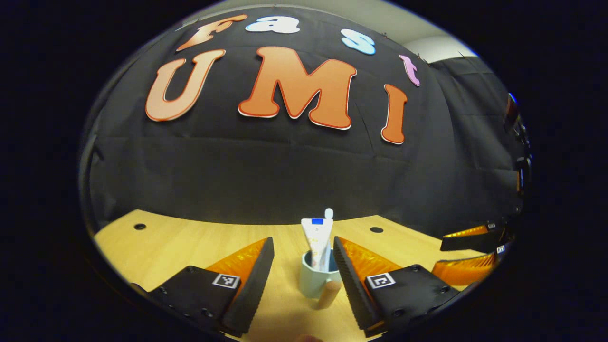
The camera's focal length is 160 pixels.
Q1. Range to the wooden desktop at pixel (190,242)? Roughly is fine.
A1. Approximately 29cm

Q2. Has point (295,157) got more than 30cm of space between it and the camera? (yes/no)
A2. Yes

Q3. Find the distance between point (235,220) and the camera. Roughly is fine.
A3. Approximately 44cm

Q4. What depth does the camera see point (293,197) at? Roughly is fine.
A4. Approximately 47cm

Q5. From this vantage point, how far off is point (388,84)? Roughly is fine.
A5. Approximately 47cm

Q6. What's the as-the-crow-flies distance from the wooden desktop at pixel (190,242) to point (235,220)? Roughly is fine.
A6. Approximately 18cm

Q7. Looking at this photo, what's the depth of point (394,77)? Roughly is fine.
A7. Approximately 47cm

